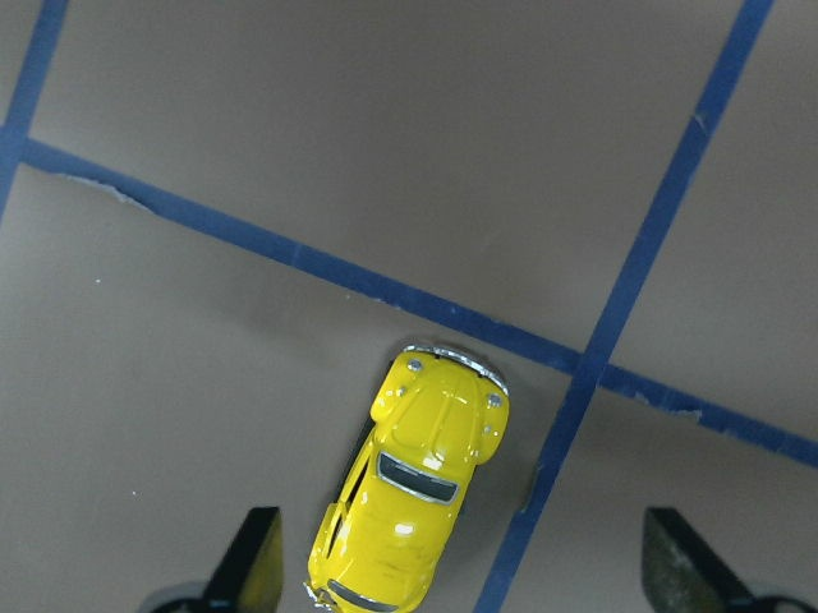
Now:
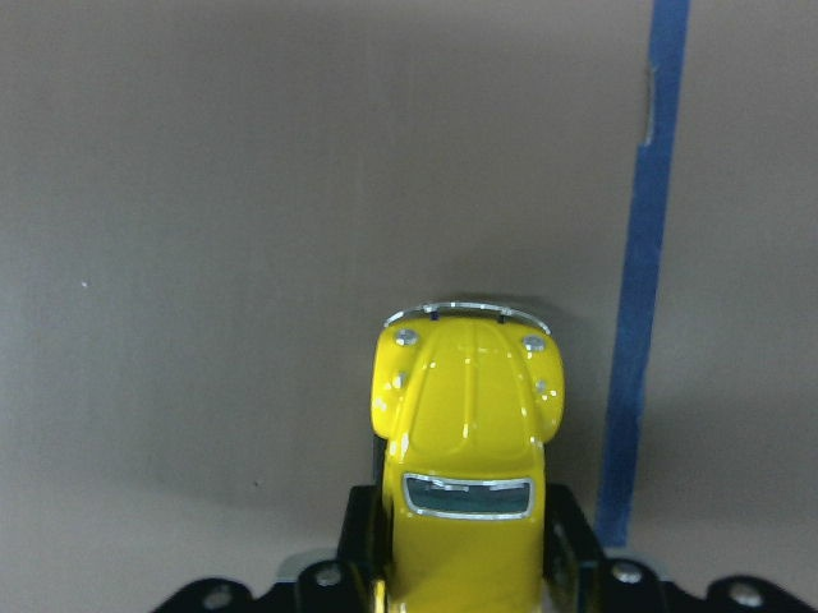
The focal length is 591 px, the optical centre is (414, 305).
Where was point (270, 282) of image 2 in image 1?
hidden
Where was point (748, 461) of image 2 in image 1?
out of view
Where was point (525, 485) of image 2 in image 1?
moved
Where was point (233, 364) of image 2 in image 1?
hidden
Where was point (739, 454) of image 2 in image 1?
out of view
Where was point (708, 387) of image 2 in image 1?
out of view
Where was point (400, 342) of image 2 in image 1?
moved
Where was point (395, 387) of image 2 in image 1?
moved
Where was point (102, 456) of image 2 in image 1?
out of view
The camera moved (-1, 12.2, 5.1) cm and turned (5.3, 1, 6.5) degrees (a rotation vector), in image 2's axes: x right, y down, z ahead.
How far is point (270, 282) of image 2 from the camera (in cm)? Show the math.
Match in image 1: hidden, so can't triangulate
Depth by eye ≈ 17.0 cm
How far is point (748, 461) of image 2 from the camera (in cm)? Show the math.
Match in image 1: out of view, so can't triangulate
Depth by eye ≈ 17.7 cm
